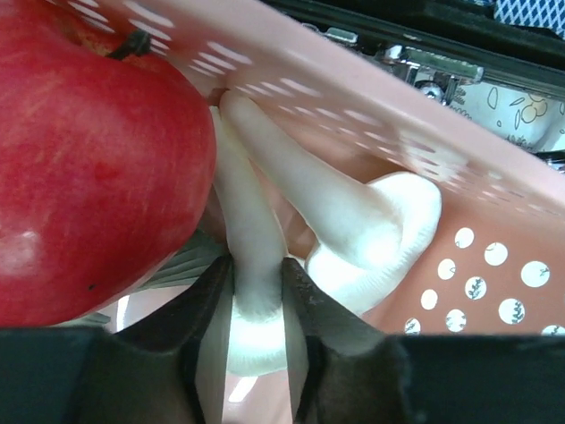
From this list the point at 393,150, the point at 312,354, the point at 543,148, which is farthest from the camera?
the point at 543,148

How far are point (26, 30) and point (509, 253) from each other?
0.493ft

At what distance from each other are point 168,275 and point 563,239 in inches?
5.07

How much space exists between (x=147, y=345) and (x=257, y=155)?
8.3cm

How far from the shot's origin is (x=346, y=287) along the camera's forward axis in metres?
0.15

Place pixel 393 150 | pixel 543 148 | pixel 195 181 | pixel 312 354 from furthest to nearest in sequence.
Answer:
pixel 543 148 > pixel 393 150 > pixel 195 181 > pixel 312 354

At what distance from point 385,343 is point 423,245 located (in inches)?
5.35

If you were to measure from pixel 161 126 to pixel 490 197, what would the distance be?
10.4cm

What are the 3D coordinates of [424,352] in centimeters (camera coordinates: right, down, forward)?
(1.2, 1.2, 3.3)

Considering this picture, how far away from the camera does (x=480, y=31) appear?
0.11 meters

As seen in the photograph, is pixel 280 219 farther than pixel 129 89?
Yes

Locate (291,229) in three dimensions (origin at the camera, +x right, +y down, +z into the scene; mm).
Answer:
(4, 7, 156)

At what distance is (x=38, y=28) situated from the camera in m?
0.07

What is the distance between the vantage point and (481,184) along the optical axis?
11.3 cm

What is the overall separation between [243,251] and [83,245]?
6.6 cm

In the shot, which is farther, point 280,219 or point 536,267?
point 280,219

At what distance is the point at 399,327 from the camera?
17.1cm

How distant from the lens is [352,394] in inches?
1.93

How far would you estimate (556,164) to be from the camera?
17.3 centimetres

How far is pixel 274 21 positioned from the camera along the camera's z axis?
0.06 metres

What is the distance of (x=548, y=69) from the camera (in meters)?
0.13

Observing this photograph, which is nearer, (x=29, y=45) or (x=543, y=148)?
(x=29, y=45)

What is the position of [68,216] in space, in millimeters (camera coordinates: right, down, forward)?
(-40, 1, 69)
